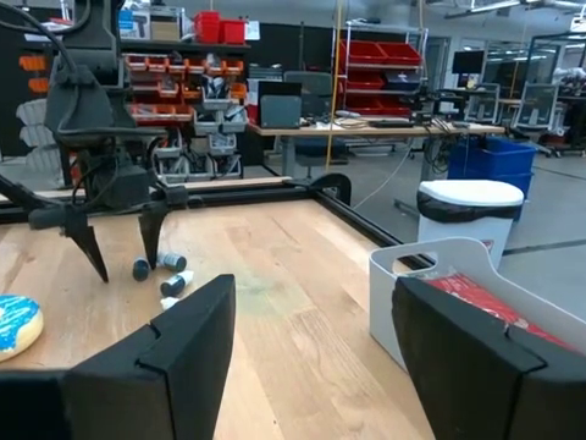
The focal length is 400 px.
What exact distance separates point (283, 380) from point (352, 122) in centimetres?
236.3

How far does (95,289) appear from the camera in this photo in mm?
444

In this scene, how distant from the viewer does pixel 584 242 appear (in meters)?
2.688

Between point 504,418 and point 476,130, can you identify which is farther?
point 476,130

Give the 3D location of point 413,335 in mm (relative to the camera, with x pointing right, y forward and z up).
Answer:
(28, 95, -27)

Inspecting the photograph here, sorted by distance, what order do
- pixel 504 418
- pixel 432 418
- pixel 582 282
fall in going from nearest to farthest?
pixel 504 418, pixel 432 418, pixel 582 282

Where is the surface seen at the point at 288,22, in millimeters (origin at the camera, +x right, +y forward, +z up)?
(-50, 4306, 2129)

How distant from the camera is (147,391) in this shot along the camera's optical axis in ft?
0.168

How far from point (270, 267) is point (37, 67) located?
2.309 meters

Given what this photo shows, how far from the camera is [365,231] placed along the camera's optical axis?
0.635 metres

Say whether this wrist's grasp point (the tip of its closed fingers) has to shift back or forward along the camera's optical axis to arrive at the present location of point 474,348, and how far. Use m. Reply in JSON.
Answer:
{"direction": "back", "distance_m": 0.038}

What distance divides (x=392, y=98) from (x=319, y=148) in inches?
56.52

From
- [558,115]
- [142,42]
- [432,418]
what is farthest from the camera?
[558,115]

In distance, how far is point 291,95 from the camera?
7.149 ft

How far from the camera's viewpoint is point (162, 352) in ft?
0.208

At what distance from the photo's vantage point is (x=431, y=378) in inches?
3.39

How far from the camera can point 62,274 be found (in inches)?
18.64

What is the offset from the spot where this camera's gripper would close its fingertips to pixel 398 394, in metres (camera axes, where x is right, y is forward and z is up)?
(0.078, 0.209, -0.119)

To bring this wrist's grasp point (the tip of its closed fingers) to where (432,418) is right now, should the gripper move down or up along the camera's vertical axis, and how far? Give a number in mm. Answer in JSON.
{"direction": "down", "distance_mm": 23}

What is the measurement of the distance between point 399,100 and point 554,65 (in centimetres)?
258.4

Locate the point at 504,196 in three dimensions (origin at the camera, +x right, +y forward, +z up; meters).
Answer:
(0.888, 1.709, 0.100)

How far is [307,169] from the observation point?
10.099 feet

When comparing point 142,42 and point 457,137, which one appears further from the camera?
point 457,137

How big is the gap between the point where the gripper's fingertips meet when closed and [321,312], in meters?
0.324

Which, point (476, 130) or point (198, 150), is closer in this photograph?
point (198, 150)

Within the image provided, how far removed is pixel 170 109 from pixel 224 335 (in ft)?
7.374

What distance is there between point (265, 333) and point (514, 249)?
2.578m
